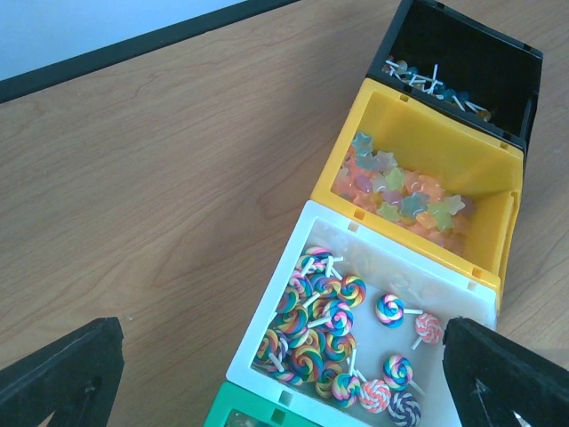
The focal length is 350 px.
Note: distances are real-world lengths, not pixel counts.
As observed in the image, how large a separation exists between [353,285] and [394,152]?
13.1 centimetres

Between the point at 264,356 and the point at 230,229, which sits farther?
the point at 230,229

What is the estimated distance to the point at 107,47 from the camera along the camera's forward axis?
35.3 centimetres

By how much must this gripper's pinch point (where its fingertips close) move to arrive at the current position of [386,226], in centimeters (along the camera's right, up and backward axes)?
(7.0, 2.7, -13.9)

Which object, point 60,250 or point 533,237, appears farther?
point 533,237

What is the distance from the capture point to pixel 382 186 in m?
0.322

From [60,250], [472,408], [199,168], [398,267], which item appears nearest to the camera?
[472,408]

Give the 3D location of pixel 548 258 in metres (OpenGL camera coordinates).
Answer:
(0.265, -0.043, -0.340)

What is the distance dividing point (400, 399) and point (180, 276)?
0.648 ft

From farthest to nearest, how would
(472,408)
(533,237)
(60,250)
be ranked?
(533,237)
(60,250)
(472,408)

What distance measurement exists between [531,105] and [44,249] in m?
0.461

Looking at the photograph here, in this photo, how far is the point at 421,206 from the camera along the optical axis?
12.67 inches

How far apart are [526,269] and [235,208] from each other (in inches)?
11.20

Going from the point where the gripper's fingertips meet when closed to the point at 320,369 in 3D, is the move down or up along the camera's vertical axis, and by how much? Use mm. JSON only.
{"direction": "down", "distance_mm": 75}

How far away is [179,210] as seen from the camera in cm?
29.6

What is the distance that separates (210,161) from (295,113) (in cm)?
10.0

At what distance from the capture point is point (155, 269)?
0.908 feet

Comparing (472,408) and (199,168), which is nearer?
(472,408)

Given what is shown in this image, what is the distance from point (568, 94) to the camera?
1.384 feet

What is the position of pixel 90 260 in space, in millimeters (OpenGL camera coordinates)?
(-149, -35, -270)

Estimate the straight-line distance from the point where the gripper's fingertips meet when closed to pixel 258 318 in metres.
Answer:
0.110

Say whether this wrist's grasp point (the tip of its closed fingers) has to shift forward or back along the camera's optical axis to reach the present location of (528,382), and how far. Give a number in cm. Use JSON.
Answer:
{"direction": "back", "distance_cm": 3.2}

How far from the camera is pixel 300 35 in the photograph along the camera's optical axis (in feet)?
1.256

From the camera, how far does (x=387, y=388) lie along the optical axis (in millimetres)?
268

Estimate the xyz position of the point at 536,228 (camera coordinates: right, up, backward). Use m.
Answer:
(0.260, -0.013, -0.349)

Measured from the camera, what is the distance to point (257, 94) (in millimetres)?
348
